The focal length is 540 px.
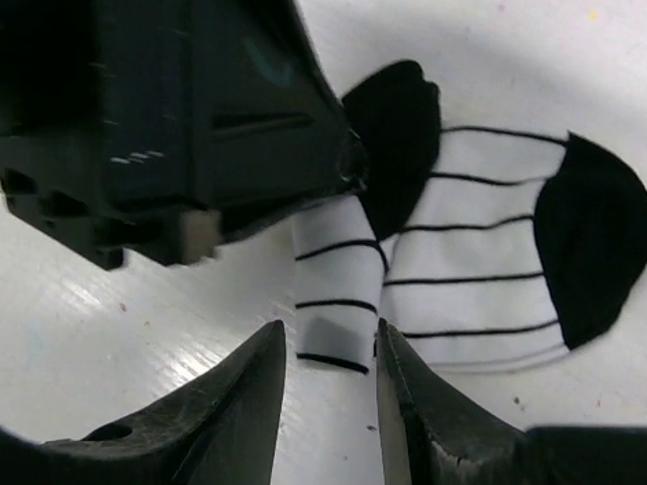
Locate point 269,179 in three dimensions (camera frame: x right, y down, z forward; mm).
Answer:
(-13, -16, 139)

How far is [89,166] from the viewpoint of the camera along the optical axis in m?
0.086

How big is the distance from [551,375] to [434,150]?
8.5 centimetres

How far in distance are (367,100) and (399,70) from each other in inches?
0.61

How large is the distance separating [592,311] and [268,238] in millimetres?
114

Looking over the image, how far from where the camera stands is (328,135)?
15.5 cm

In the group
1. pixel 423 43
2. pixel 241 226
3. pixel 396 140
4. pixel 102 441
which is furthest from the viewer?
pixel 423 43

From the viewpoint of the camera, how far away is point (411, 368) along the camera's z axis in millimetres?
106

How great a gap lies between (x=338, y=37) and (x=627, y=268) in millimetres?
132

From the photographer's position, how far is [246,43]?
4.84 inches

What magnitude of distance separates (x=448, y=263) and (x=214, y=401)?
0.374 feet

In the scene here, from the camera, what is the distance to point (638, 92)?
0.184 metres

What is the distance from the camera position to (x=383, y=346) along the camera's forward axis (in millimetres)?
129

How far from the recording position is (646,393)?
0.541 feet

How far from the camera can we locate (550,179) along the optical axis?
0.601 ft

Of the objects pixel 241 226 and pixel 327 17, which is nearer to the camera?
pixel 241 226

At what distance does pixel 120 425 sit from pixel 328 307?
10.2 cm

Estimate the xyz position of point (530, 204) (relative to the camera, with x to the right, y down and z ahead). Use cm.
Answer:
(7.1, -1.3, 18.3)

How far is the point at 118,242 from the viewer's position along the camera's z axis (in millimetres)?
94

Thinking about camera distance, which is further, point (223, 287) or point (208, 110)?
point (223, 287)

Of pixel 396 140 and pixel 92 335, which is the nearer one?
pixel 396 140

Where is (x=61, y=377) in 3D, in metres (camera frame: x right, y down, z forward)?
(-0.097, 0.050, 0.202)

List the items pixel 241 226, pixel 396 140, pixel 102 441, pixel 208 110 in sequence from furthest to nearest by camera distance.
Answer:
pixel 396 140 > pixel 241 226 > pixel 208 110 > pixel 102 441
